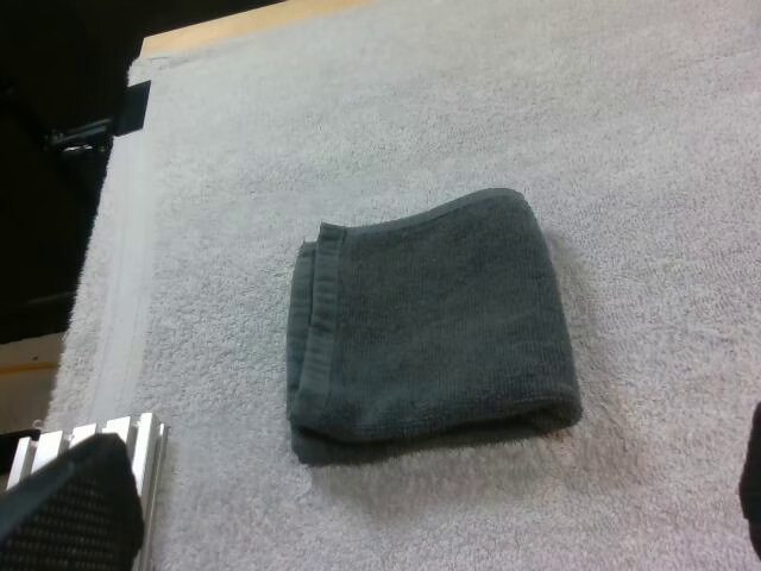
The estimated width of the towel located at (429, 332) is 0.139 m.
